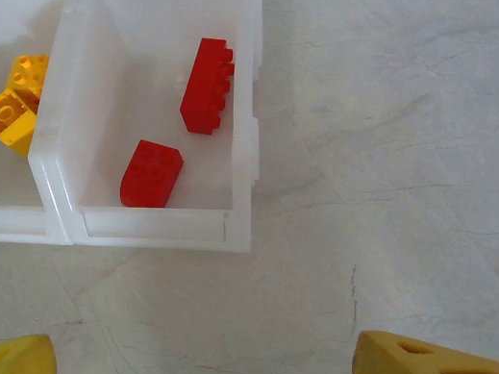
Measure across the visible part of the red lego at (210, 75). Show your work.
Real span ≈ 7.0 cm
Edges: (195, 132), (221, 39)
Span in the image = √((221 - 195)² + (132 - 39)²) = 97 px
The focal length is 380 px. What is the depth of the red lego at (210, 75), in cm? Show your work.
Distance from the camera = focal length × real span / span in the image = 380 × 7.0 / 97 = 27.4 cm
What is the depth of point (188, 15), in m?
0.272
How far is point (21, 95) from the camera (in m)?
0.293
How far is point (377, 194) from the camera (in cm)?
25.5
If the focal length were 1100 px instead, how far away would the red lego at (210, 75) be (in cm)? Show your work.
Distance from the camera = focal length × real span / span in the image = 1100 × 7.0 / 97 = 79.4 cm
